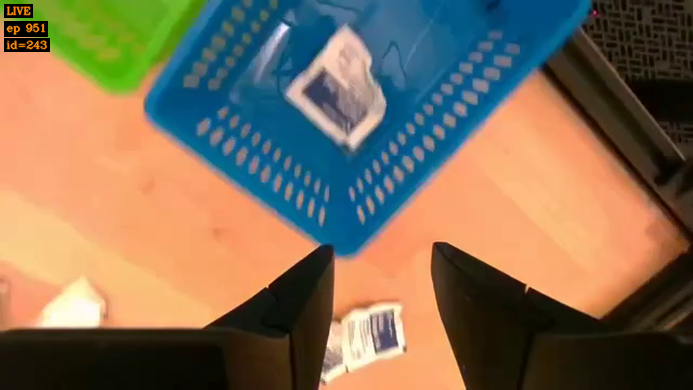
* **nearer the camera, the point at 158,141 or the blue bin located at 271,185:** the blue bin located at 271,185
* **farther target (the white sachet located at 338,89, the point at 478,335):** the white sachet located at 338,89
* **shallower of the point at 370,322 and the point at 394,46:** the point at 394,46
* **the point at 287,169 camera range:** 18.6 cm
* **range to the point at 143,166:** 20.2 cm
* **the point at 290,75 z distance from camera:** 18.8 cm
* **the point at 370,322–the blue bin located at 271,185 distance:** 14.0 cm
